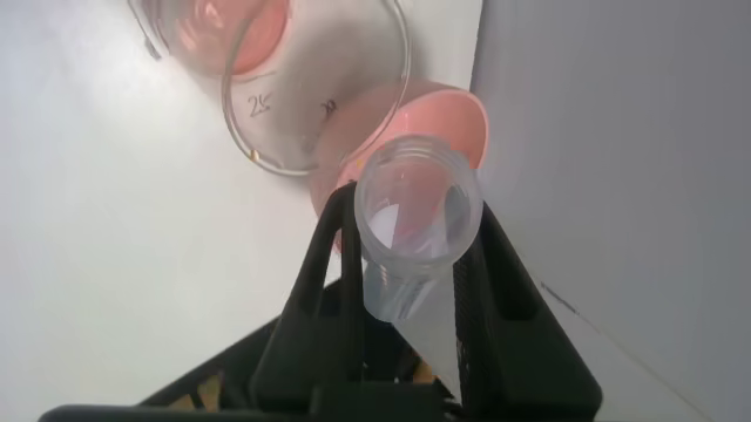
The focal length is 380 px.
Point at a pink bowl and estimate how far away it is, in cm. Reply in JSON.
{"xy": [441, 110], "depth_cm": 29.8}
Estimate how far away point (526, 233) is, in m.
0.41
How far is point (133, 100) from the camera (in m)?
0.20
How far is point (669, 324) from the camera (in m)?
0.32
